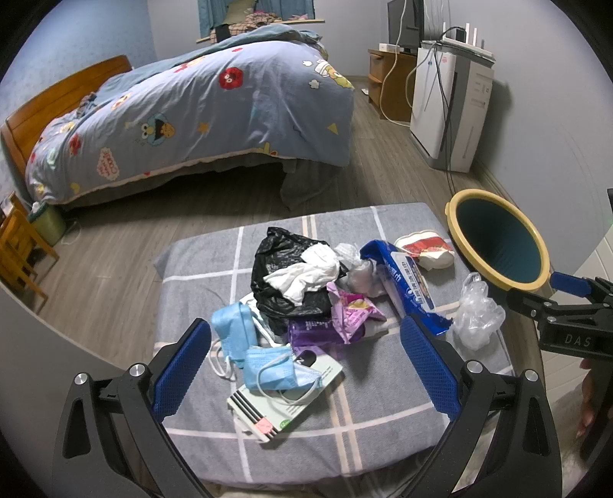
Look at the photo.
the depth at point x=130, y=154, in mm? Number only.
659

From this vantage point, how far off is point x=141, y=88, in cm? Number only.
55.9

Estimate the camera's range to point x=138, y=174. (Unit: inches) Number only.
28.6

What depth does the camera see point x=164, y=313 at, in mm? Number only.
315

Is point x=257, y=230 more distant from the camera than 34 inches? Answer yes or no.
no

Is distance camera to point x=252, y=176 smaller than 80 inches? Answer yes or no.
yes

